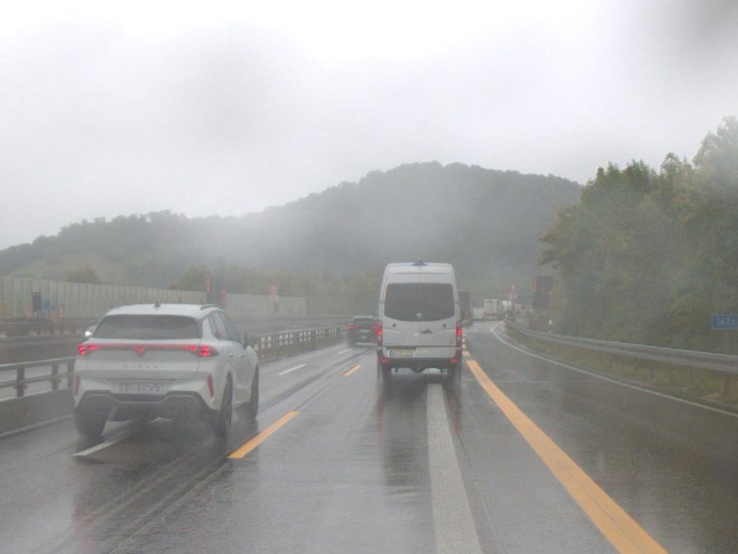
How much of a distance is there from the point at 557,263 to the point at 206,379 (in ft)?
211

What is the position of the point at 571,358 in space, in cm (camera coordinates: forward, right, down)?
(4372, 724, 277)

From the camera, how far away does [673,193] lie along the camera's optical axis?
4527 centimetres

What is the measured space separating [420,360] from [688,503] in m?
6.79

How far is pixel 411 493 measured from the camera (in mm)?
27059

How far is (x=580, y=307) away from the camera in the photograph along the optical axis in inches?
3096

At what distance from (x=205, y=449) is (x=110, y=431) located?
107 centimetres

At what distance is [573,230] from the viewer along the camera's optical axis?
245 ft

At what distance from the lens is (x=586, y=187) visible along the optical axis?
236ft

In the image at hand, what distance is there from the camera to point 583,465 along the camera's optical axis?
12.5 m

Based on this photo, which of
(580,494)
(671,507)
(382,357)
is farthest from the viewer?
(382,357)

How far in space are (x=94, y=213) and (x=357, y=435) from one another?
545 inches

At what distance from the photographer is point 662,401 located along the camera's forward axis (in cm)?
2369

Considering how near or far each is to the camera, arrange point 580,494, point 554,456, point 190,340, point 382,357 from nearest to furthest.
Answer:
point 580,494, point 554,456, point 190,340, point 382,357

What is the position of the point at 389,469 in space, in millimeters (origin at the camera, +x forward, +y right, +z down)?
(27164, 451, 4046)

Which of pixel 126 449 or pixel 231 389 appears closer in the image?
pixel 126 449

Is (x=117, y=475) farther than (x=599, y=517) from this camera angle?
Yes

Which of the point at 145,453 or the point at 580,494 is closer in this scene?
the point at 580,494

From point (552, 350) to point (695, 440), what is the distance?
1108 inches

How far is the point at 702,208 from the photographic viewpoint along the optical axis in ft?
125

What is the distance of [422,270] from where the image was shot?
1079 inches

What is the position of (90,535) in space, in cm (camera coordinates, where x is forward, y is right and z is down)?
(1379, -310, 274)

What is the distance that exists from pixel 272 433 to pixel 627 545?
8.35m
